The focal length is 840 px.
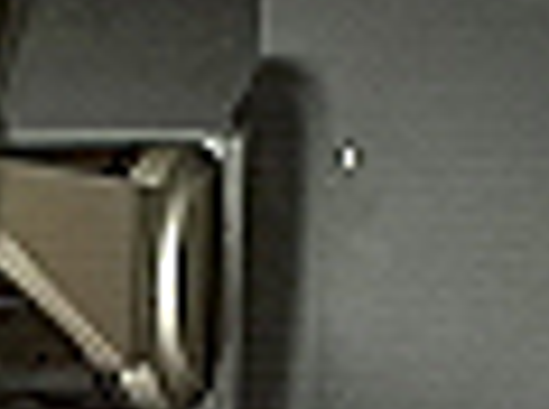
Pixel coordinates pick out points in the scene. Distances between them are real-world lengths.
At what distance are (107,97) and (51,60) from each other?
53 millimetres

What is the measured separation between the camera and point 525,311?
1.253ft

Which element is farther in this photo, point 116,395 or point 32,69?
point 32,69

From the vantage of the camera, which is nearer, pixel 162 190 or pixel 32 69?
pixel 162 190

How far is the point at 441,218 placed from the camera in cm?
39.5

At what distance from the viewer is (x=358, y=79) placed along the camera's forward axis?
416 millimetres

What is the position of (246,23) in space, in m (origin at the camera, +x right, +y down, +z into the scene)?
(-0.016, -0.103, 0.469)

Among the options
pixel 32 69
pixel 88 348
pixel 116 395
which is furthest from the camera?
pixel 32 69

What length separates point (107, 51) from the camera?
1.621 ft

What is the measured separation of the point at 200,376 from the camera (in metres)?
0.39

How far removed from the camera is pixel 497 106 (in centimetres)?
40.0

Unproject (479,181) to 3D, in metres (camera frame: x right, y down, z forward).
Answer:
(0.095, -0.011, 0.396)

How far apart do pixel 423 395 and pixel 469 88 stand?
144 millimetres

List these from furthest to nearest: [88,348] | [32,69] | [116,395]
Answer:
[32,69], [116,395], [88,348]

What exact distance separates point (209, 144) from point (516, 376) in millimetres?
185

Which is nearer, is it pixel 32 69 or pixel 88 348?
pixel 88 348

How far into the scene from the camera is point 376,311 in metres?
0.39

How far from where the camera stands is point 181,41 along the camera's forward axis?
0.48 m

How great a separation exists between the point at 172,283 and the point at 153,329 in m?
0.02

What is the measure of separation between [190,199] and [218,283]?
0.159 feet

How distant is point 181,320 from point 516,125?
179 mm

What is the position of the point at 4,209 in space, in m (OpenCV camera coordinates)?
(-0.099, 0.002, 0.307)

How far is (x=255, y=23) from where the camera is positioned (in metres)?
0.47
